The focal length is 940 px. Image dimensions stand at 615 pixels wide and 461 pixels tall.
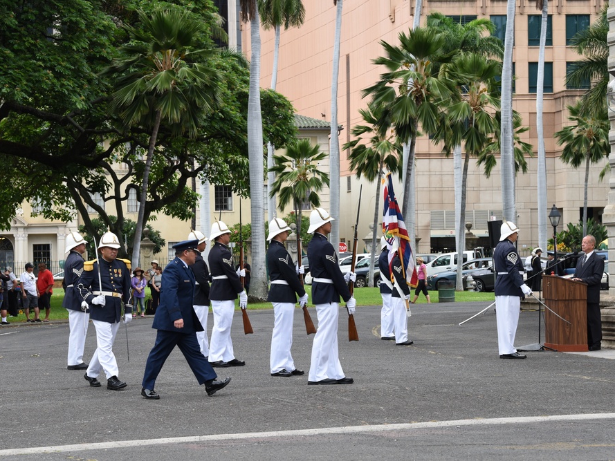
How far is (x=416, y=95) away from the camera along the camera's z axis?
35.2m

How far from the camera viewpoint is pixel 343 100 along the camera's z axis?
75.7m

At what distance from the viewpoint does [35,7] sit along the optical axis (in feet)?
92.9

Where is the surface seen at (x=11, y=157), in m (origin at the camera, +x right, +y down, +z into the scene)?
(-11.40, -2.80, 36.08)

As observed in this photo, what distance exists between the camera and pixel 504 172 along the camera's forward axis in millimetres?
34949

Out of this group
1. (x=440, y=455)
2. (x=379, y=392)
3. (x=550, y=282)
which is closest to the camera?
(x=440, y=455)

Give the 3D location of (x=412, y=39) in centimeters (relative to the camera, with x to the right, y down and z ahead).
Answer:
(394, -718, 3523)

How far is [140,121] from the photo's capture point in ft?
102

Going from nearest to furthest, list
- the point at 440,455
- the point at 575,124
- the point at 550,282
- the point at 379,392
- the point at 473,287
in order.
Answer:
the point at 440,455
the point at 379,392
the point at 550,282
the point at 473,287
the point at 575,124

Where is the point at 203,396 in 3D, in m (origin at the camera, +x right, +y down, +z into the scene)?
(-1.18, 1.87, 10.56)

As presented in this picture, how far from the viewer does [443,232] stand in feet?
217

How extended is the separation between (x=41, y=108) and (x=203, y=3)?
7.12 meters

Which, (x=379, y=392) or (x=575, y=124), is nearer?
(x=379, y=392)

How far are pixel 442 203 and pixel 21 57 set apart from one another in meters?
43.1

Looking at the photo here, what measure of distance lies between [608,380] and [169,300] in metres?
5.36

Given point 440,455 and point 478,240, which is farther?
point 478,240

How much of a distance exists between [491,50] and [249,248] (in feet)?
57.5

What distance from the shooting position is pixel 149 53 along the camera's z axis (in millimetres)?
29639

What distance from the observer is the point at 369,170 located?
4800cm

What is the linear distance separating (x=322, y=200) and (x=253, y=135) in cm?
3520

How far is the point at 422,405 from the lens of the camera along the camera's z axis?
382 inches

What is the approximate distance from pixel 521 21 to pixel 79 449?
6303cm

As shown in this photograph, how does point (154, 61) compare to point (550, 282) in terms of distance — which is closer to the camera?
point (550, 282)
